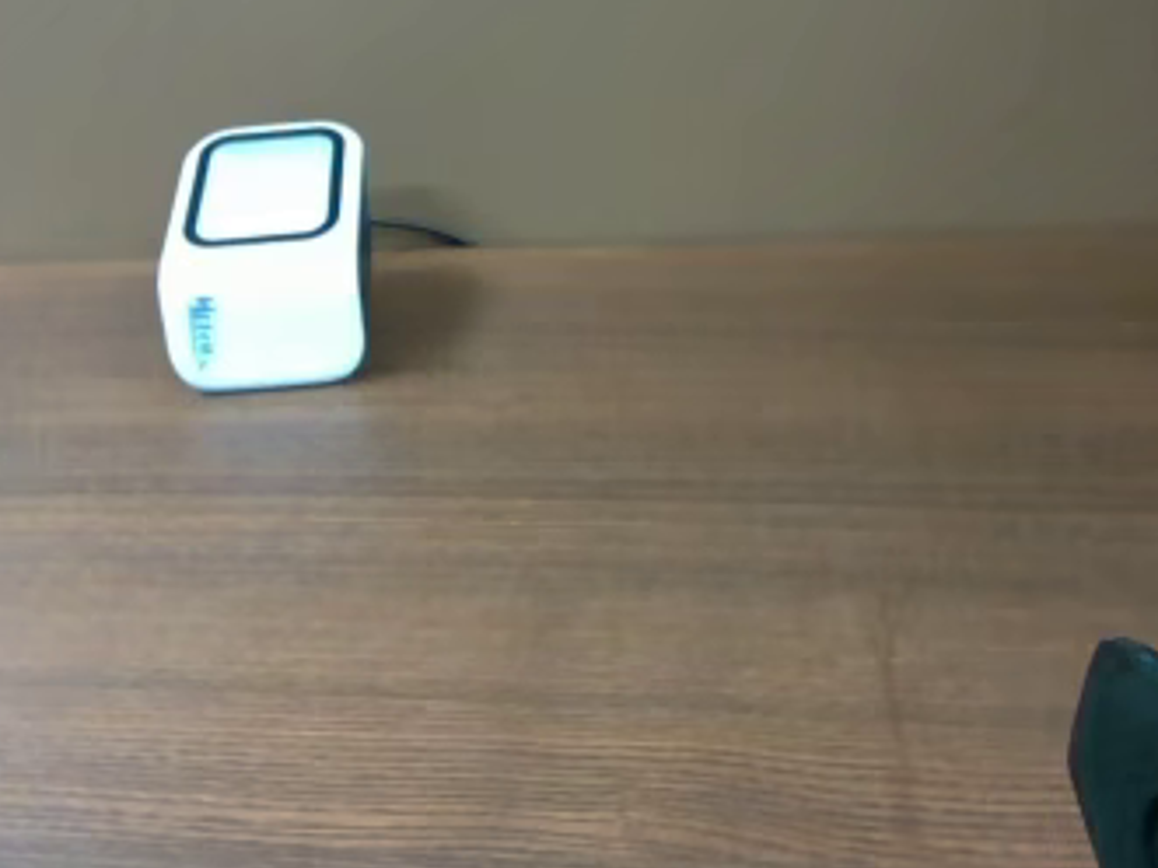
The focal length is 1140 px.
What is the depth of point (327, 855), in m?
0.297
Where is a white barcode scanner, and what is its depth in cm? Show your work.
Location: (264, 264)
Opposite edges: (162, 257), (365, 257)
Apparent span = 365 − 162 = 203 px
Physical span ≈ 9.2 cm
Depth = focal length × physical span / apparent span = 1140 × 9.2 / 203 = 51.7 cm
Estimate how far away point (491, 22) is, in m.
0.590
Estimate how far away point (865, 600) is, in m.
0.369
